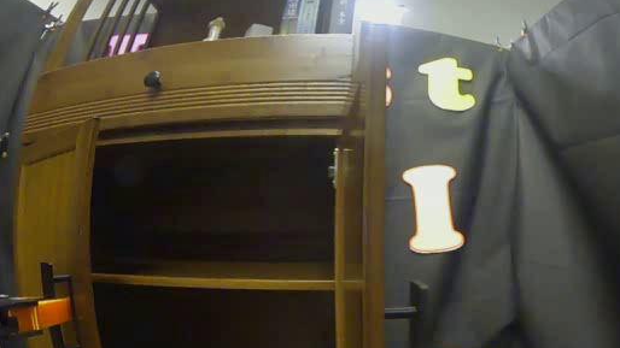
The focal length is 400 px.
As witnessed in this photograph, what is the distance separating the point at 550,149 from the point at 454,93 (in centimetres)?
48.7

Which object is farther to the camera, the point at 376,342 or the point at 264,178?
the point at 264,178

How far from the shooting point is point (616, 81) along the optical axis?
0.67 meters

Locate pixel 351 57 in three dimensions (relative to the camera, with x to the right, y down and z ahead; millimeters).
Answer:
(49, -184, 514)

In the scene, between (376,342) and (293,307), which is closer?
(376,342)

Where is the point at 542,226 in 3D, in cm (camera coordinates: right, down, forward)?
(67.1, 15.8, 97.2)

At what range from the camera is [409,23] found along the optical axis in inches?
59.14

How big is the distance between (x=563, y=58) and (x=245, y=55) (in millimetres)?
939

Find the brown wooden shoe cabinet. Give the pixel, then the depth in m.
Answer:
(199, 90), 0.514 m

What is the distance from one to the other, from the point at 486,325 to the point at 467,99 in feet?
3.10

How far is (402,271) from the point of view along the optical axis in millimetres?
1200

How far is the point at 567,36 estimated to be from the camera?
91.6 centimetres

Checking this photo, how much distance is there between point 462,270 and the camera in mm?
1178

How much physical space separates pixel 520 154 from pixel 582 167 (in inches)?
14.98

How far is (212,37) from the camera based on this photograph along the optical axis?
0.82 m

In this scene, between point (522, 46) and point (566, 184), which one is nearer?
point (566, 184)

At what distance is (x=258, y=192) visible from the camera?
2.529 feet

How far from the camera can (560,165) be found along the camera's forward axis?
934 millimetres
